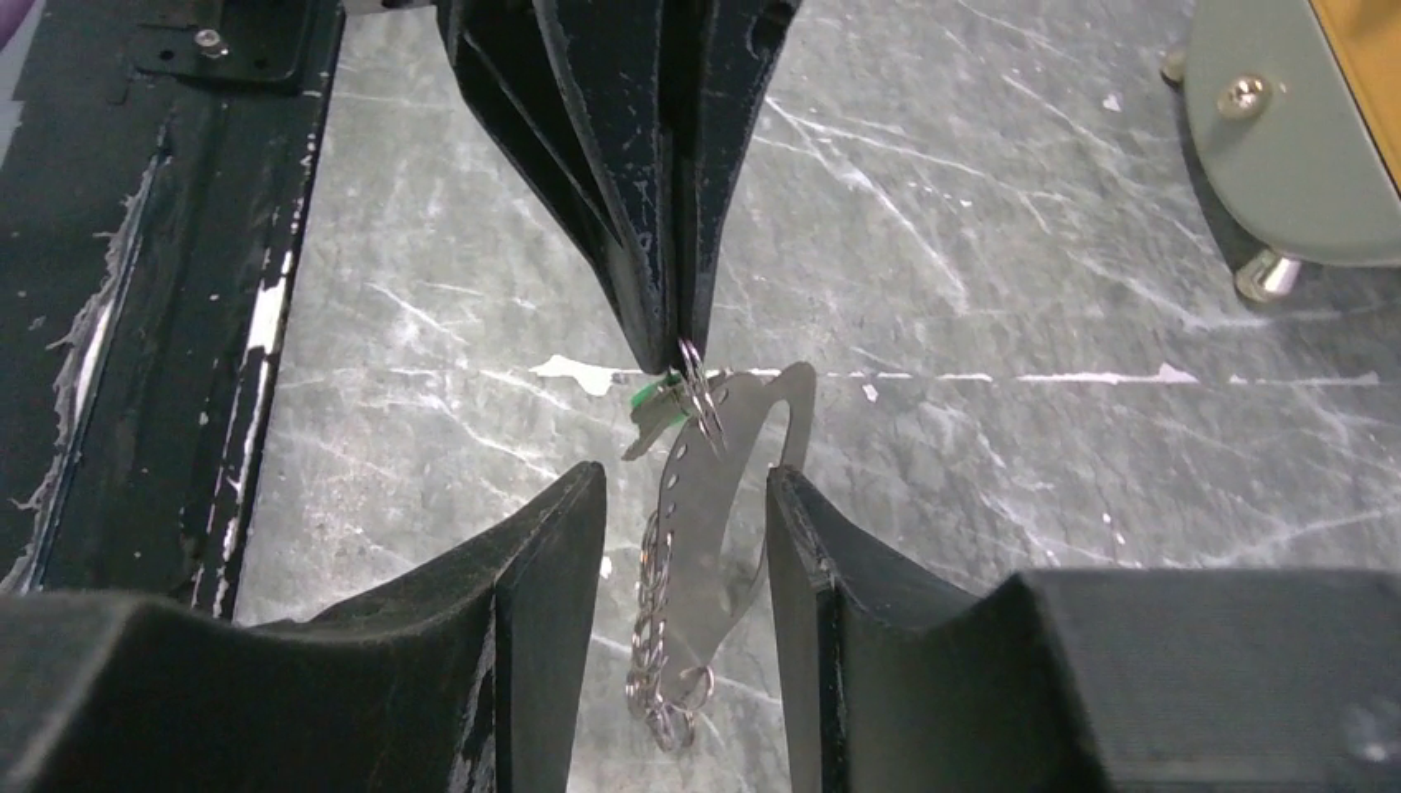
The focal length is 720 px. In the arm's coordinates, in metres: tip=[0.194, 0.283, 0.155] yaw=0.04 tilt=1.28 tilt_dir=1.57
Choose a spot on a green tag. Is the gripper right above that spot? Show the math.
Green tag: at (653, 398)
Going straight down, the gripper lands at: (643, 584)
Offset right in the picture ≈ -0.006 m
Offset up in the picture ≈ 0.027 m
Picture right, in the arm's axes = (cos(yaw), sin(yaw)) = (cos(0.04), sin(0.04)) = (0.999, 0.040)
Picture up, in the arm's axes = (-sin(yaw), cos(yaw)) = (-0.040, 0.999)
Move = offset right * picture right + offset up * picture up = -0.006 * (0.999, 0.040) + 0.027 * (-0.040, 0.999) = (-0.007, 0.027) m
Target = tip + move = (0.194, 0.283) + (-0.007, 0.027) = (0.187, 0.310) m
Distance to move = sqrt((-0.007)^2 + 0.027^2) = 0.028 m
Lined up (within 0.02 m)? 0.028 >= 0.02, so no
